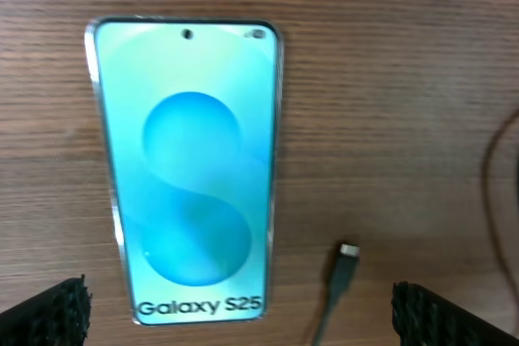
Work out how far the phone is from the camera's viewpoint.
Answer: Relative to the camera, the phone sits at a depth of 12.5 cm.
Would a ruler show the phone as wider than 20 cm? (yes/no)
Answer: No.
